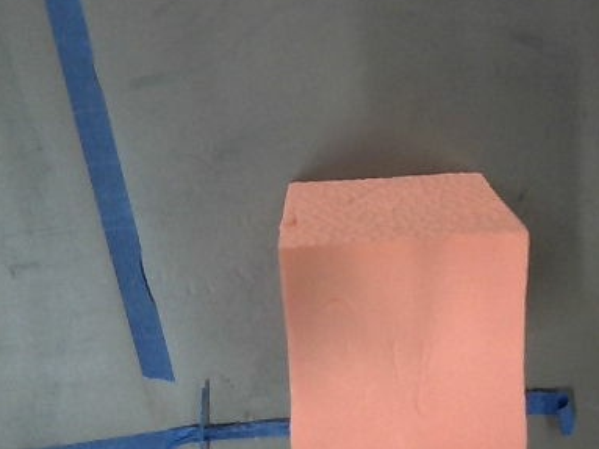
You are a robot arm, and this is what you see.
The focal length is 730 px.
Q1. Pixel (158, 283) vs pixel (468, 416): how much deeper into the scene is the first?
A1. about 5.8 cm

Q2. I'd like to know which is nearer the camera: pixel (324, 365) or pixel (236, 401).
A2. pixel (324, 365)

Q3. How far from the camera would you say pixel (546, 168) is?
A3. about 22.0 cm

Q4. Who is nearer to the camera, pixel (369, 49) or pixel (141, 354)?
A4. pixel (369, 49)

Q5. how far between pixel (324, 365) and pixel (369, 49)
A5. about 9.3 cm

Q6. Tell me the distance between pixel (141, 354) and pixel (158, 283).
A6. about 2.6 cm

